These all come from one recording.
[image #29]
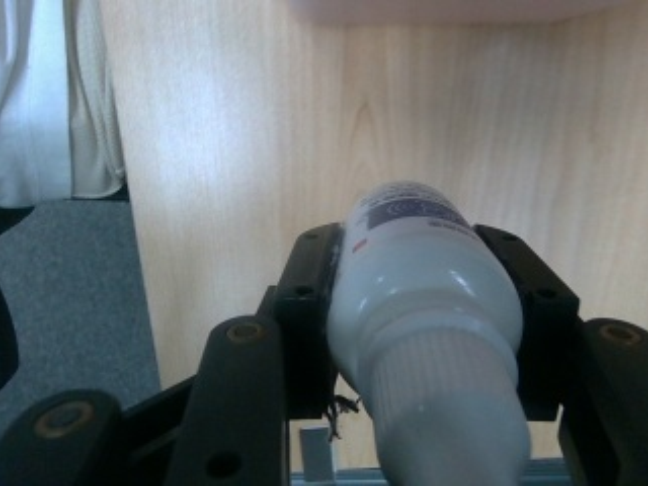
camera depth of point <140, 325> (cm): 95.3
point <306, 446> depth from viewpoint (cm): 29.4
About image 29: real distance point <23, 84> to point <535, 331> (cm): 28.8
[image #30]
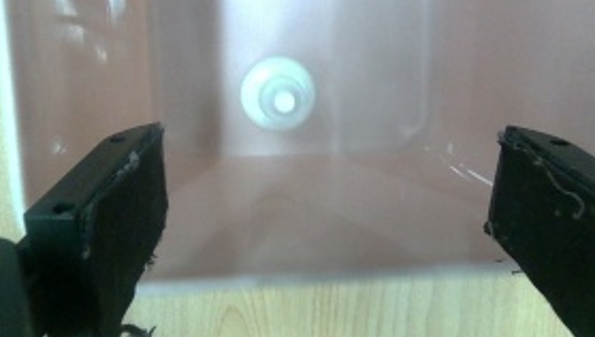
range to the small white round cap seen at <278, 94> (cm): 23.0
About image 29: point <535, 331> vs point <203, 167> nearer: point <535, 331>
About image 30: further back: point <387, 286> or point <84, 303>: point <387, 286>
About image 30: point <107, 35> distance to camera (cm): 20.1
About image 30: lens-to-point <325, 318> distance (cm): 26.6
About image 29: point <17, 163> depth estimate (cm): 29.0
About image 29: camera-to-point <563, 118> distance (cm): 22.9
